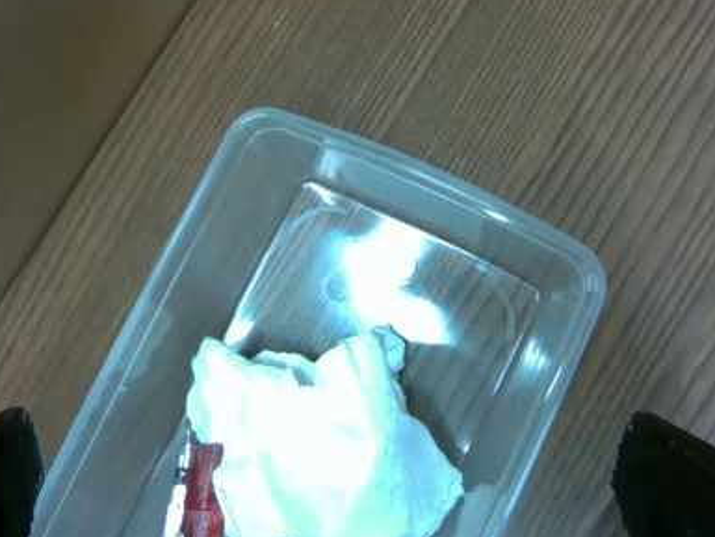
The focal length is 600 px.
The white napkin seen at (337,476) has a depth from the camera of 31.3 cm.
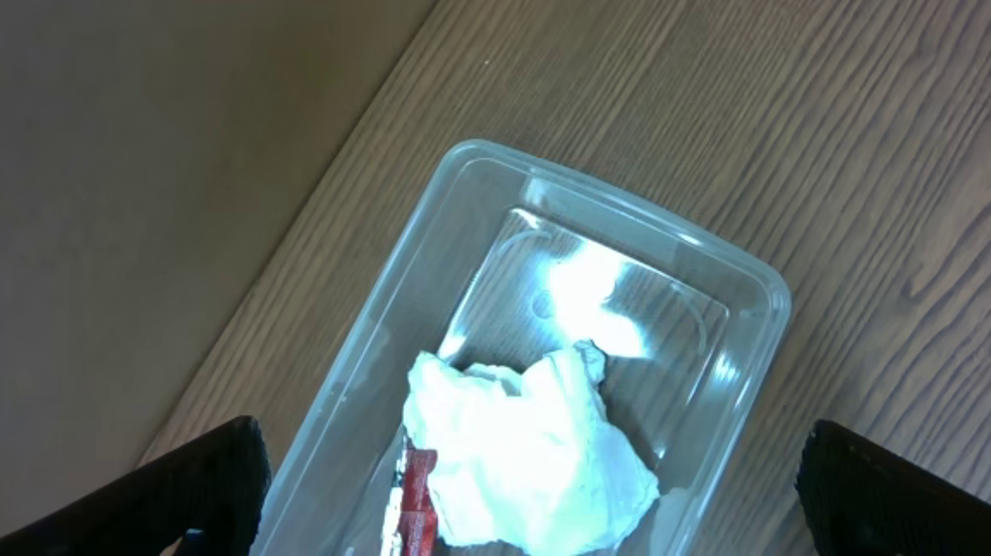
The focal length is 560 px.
The white napkin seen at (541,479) has a depth from the camera of 31.3 cm.
